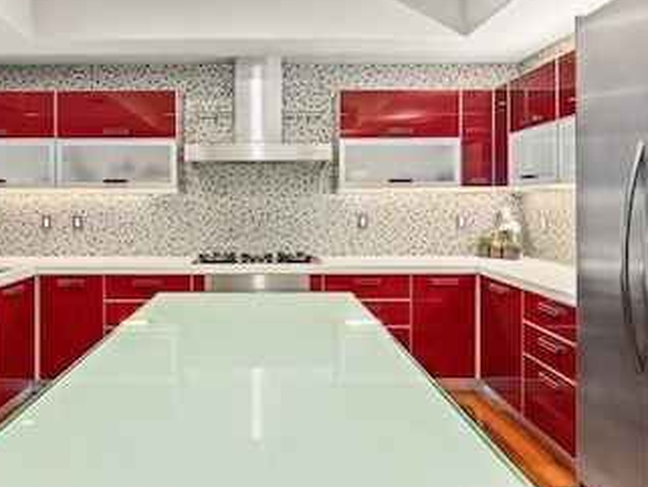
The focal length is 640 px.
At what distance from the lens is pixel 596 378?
105 inches

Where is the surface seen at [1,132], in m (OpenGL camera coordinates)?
(-2.28, 0.78, -4.26)

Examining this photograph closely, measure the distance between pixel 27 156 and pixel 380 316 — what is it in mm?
2688

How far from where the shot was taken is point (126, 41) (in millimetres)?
3922

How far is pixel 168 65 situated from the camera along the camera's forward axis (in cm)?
467

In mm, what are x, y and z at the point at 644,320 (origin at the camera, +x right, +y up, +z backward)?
(1051, -247, -2248)

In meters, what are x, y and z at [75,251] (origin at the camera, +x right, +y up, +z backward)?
(-1.91, -0.06, -4.76)

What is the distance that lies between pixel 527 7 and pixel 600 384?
6.45ft

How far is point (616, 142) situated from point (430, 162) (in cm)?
221

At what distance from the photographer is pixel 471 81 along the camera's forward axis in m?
4.92

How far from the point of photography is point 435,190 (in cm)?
480

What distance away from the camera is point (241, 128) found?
4549mm

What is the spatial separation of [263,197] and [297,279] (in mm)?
957

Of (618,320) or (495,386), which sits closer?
(618,320)

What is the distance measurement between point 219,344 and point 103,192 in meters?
3.47

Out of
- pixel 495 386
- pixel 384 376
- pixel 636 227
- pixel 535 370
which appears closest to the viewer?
pixel 384 376

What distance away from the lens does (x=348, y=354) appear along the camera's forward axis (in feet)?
4.97

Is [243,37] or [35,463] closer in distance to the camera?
[35,463]

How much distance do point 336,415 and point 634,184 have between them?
166cm

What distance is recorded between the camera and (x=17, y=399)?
3.99 meters

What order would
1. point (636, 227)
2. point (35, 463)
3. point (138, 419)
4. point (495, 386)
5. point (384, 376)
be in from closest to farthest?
1. point (35, 463)
2. point (138, 419)
3. point (384, 376)
4. point (636, 227)
5. point (495, 386)

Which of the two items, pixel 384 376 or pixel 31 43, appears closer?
pixel 384 376

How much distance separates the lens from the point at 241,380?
1.27 meters
